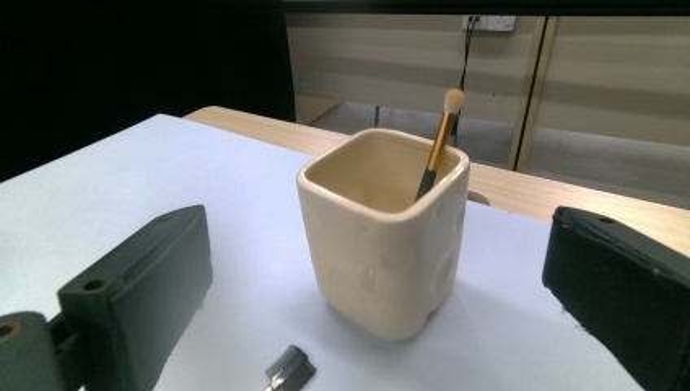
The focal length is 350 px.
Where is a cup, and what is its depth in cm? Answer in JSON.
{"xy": [383, 233], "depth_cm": 17.5}
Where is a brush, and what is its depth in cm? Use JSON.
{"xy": [440, 147], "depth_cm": 21.4}
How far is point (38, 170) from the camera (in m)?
0.490
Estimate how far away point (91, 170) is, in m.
0.475
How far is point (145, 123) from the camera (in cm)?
59.9
